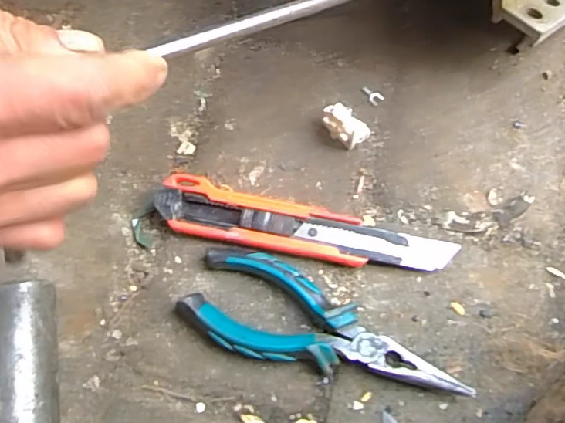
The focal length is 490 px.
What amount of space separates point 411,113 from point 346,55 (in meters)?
0.068

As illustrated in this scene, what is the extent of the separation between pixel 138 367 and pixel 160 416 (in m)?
0.030

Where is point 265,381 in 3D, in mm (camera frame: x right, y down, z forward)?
(-10, 96, 278)

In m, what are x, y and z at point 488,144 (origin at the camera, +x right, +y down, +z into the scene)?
(0.138, -0.045, 0.332)

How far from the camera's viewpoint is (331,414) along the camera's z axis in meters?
0.272

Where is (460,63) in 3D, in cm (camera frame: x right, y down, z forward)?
(13.1, -10.9, 36.3)

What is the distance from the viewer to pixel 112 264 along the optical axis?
0.307m

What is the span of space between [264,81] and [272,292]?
0.516 feet

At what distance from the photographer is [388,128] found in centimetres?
34.0

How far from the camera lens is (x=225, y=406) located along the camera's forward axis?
0.276 m

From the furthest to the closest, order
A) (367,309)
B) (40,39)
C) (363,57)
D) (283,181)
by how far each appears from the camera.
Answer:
(363,57), (283,181), (367,309), (40,39)

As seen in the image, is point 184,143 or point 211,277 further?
point 184,143

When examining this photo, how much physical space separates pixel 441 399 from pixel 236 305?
12.6cm

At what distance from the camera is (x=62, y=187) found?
0.621ft

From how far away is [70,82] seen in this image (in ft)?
0.520

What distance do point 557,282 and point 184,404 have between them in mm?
229

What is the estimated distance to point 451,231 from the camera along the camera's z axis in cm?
30.9

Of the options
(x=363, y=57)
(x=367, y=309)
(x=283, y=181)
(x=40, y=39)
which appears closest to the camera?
(x=40, y=39)

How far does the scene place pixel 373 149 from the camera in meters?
0.335

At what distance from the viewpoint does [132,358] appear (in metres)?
0.286

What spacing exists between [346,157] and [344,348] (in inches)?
5.06

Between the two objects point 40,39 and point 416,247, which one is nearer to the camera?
point 40,39

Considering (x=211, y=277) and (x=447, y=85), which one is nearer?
(x=211, y=277)
